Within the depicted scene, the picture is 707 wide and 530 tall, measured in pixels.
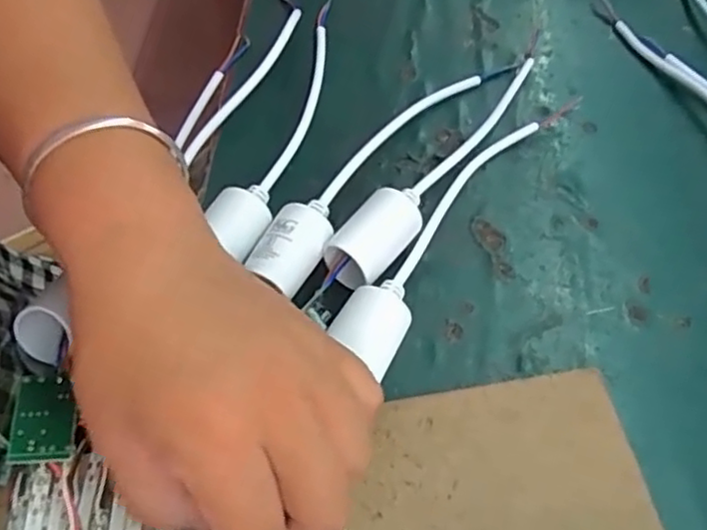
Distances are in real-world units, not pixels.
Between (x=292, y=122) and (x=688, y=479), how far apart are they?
0.258m

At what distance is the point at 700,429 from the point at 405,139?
195mm

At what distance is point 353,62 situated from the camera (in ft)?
1.246

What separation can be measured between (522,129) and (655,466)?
18.2 cm

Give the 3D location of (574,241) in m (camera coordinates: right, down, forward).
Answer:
(0.110, -0.012, 0.321)

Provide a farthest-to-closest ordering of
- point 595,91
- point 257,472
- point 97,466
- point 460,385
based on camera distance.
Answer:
point 595,91 > point 460,385 > point 97,466 > point 257,472

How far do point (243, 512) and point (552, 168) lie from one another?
239 mm

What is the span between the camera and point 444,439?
0.266 meters

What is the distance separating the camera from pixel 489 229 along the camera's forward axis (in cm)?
32.5

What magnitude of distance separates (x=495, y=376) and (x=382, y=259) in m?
0.073

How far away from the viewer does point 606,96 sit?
1.214ft

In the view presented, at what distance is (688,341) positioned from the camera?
0.971ft

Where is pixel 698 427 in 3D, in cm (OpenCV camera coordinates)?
(14.8, 6.9, 27.7)

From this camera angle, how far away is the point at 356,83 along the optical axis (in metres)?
0.371

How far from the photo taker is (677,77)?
379 mm

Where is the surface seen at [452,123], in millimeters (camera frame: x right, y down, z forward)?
(55, -77, 359)

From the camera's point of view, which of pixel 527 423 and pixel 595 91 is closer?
pixel 527 423

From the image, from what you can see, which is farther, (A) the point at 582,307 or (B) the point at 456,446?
(A) the point at 582,307

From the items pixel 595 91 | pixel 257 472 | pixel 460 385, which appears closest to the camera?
pixel 257 472

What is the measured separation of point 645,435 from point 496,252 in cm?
10.4

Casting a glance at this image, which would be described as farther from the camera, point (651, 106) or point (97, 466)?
point (651, 106)

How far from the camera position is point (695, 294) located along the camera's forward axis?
309mm

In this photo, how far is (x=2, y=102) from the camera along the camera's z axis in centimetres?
27.0
